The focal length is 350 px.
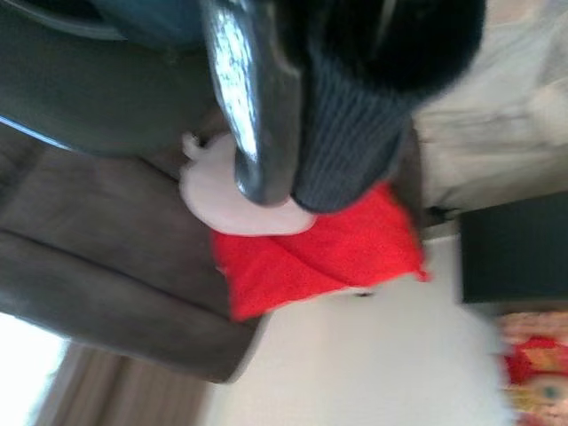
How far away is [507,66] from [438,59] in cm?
106.2

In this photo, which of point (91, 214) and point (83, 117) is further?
point (91, 214)

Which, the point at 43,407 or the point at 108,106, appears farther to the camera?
the point at 43,407

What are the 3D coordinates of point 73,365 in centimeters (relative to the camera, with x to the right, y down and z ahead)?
(-68.4, 48.6, 113.0)

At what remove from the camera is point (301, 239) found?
84.9 cm

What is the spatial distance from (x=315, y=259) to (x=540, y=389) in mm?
732

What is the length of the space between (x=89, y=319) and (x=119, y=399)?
515 millimetres

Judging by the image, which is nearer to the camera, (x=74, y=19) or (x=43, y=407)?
(x=74, y=19)

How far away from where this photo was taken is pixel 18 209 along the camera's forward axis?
0.803 metres

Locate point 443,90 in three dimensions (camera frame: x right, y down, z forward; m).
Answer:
(0.039, -0.030, 0.084)

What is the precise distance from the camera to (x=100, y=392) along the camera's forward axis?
1170mm

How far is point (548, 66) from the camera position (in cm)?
88.7

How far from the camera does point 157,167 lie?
913 mm

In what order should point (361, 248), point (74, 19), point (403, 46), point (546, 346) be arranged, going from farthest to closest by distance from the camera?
point (546, 346) > point (361, 248) > point (74, 19) > point (403, 46)

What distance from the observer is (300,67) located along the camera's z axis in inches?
2.92

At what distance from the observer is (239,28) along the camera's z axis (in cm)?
6.7

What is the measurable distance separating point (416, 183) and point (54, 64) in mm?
781

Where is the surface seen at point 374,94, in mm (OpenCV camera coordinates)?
(20, -26, 75)

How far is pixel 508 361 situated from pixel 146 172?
46.78 inches

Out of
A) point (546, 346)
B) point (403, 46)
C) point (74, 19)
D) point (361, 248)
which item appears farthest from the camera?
point (546, 346)

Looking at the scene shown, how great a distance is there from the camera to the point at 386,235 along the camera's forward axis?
2.452 feet

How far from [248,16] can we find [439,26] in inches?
1.63

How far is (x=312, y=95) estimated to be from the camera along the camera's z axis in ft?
0.264
